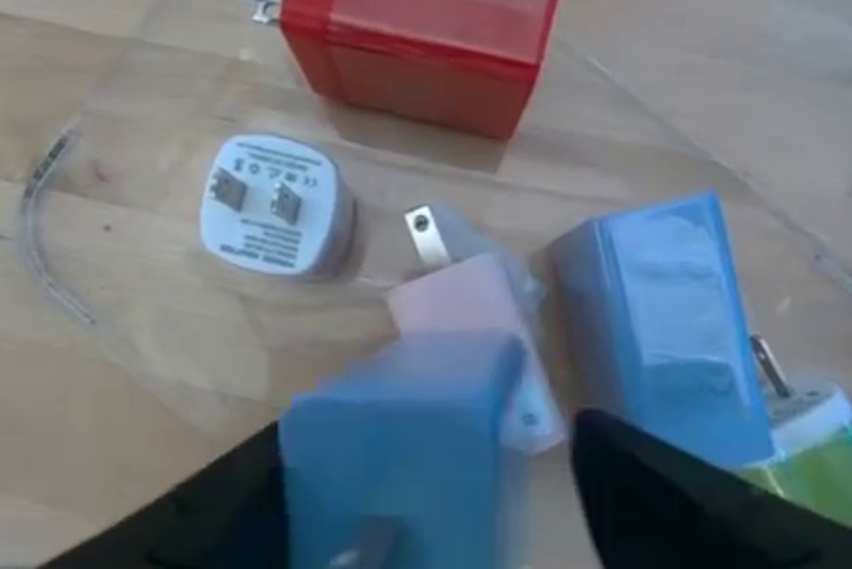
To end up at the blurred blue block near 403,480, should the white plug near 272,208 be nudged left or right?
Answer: Right
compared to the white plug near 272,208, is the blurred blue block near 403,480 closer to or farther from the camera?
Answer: Closer
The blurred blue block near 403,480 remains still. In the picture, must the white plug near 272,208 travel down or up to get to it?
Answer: Down
